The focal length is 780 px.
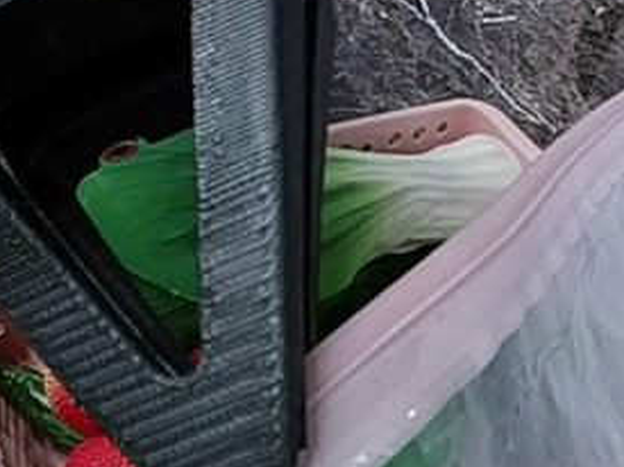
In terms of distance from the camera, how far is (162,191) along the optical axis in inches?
9.88

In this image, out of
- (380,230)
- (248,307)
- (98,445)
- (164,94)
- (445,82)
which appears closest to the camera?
(248,307)

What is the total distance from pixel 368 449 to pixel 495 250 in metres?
0.041

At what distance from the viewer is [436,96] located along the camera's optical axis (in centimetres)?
55.2

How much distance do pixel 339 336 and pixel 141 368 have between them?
26 mm

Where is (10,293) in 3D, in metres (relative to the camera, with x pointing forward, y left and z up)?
(0.087, 0.036, -0.007)

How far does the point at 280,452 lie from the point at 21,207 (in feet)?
0.139

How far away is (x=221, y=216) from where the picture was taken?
83 mm

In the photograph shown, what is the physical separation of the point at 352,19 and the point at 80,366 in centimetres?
56.0

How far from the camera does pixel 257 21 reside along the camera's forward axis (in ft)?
0.268

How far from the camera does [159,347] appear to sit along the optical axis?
0.093 m

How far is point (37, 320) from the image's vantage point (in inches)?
3.41

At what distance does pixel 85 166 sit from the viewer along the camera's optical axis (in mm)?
123

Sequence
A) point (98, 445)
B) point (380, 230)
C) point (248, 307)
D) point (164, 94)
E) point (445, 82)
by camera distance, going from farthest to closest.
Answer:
point (445, 82) → point (380, 230) → point (98, 445) → point (164, 94) → point (248, 307)

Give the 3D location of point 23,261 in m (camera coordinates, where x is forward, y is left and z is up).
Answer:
(0.086, 0.034, -0.003)

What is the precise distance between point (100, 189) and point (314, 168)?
153 mm

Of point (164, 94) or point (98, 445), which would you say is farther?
point (98, 445)

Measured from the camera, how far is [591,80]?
0.606m

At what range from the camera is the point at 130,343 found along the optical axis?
0.085 meters

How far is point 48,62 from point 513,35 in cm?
59.7

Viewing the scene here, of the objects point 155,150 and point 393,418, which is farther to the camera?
point 155,150

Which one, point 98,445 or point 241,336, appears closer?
point 241,336

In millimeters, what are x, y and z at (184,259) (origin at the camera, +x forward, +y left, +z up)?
(252, 41, -8)
